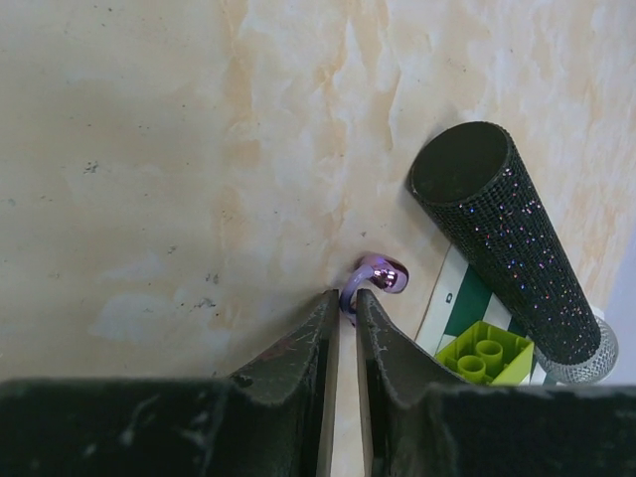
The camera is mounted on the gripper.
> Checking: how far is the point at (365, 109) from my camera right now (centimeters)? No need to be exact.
That's 14 cm.
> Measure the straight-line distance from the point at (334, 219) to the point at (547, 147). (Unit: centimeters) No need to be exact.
It's about 16 cm.
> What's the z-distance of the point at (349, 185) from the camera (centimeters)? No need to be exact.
Roughly 15 cm from the viewpoint.
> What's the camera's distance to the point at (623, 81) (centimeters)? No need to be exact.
Looks like 30 cm.
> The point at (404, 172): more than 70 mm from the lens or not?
Yes
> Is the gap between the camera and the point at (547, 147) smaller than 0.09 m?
No
